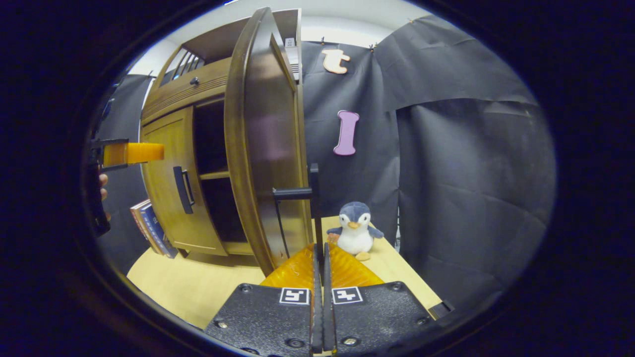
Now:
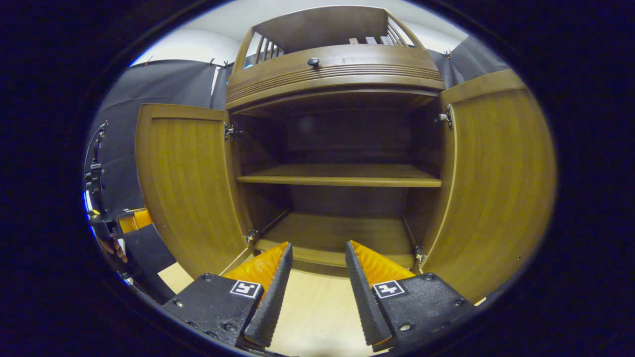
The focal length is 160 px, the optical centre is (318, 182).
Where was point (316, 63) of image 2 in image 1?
[196, 81]
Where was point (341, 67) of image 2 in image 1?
[210, 81]
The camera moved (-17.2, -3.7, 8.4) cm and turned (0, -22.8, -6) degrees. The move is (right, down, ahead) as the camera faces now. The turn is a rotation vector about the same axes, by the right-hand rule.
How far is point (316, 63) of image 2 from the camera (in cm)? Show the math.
In image 1: (196, 81)
Lens distortion: too large to triangulate
Depth ≈ 25.6 cm
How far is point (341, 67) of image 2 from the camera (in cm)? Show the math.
In image 1: (210, 81)
Lens distortion: too large to triangulate
Depth ≈ 25.2 cm
